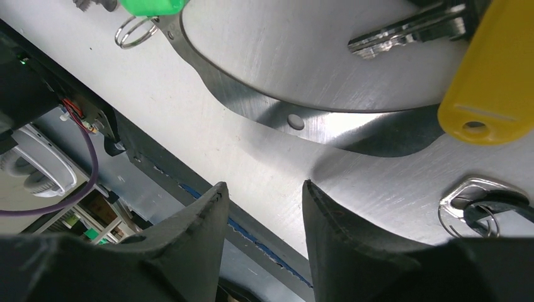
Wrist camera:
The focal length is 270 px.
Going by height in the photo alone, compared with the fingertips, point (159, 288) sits lower.
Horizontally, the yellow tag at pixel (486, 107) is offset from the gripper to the right.
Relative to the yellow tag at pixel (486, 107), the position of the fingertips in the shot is lower.
